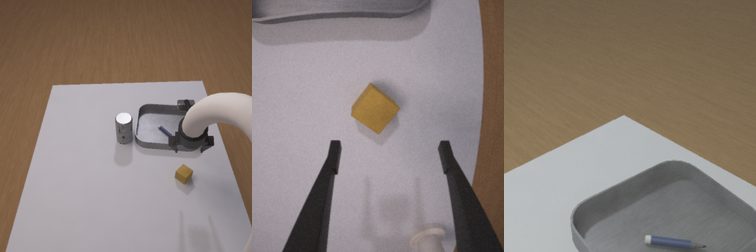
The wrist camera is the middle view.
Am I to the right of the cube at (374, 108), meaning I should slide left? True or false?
true

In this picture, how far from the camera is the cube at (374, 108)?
23.4 centimeters

